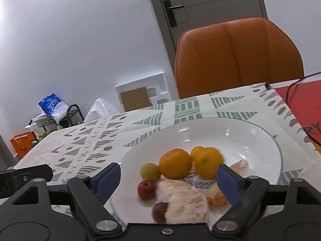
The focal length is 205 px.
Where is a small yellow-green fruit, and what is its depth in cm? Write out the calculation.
Pixel: (150, 171)
Edges: (140, 169), (160, 175)
Apparent size = √((160 - 140)² + (175 - 169)²) = 21 px
Real size ≈ 2.8 cm
Distance from the camera = focal length · real size / apparent size = 205 · 2.8 / 21 = 27.3 cm
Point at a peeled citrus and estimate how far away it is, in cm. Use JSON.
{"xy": [183, 204], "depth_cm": 19.2}
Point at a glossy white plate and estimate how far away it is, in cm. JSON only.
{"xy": [249, 134], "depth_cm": 25.5}
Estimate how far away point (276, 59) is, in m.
0.645
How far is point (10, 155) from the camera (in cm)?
216.5
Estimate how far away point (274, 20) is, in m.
1.276
